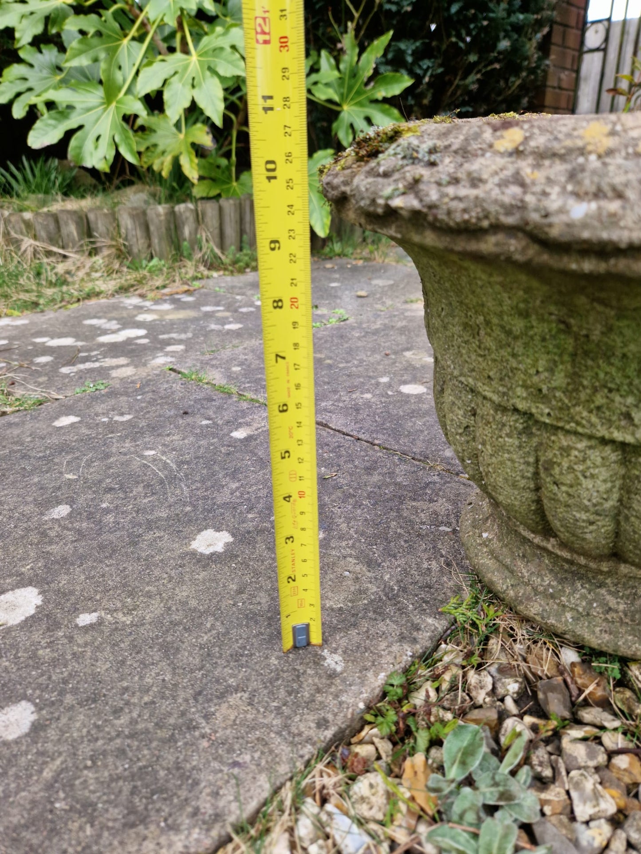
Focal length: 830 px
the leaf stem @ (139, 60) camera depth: 1.86 m
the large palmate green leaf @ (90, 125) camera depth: 1.84 m
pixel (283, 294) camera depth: 0.74 m
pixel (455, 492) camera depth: 1.04 m
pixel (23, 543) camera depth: 0.96 m
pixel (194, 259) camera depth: 2.05 m
